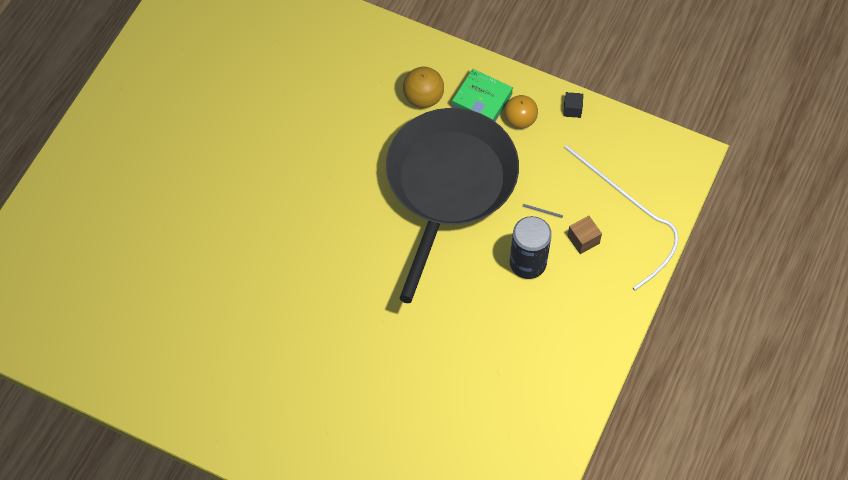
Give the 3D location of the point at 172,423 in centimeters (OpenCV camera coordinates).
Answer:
(-42.4, 30.9, 254.6)

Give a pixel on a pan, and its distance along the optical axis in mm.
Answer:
(449,173), 2753 mm

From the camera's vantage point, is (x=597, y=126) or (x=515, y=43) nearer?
(x=597, y=126)

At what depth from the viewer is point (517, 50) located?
3.63m

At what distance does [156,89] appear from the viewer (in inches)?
111.70

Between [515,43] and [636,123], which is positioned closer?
[636,123]

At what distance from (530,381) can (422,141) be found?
1.654 feet

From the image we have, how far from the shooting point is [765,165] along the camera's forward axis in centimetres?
348.6

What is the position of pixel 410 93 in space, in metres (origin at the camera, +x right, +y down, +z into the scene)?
(-0.025, -0.269, 2.771)

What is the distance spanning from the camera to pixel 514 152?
8.950ft

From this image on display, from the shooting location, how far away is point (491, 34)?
3646 mm

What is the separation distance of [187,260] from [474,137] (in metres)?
0.57

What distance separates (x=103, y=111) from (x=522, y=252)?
844mm

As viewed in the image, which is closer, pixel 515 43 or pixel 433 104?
pixel 433 104

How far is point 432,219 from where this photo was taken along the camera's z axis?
266.7cm

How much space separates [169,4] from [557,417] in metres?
1.11

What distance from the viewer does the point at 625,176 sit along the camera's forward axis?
275.4 centimetres

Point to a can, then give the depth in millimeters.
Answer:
(530,247), 2555 millimeters

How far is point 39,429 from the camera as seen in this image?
126.20 inches
